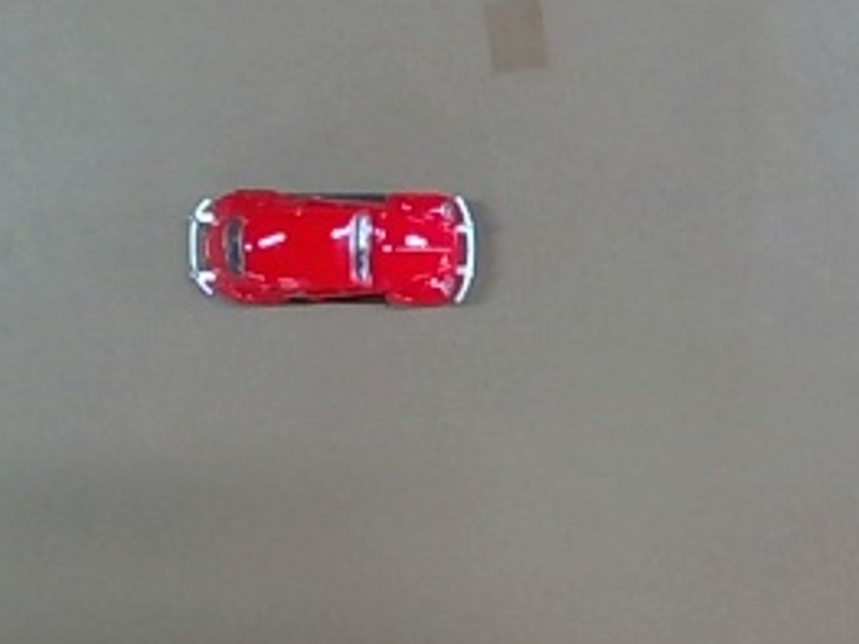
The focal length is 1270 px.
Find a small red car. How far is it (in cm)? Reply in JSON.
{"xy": [400, 250], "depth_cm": 50.9}
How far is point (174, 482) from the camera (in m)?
0.547
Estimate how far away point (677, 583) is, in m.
0.549
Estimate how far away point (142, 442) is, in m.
0.545
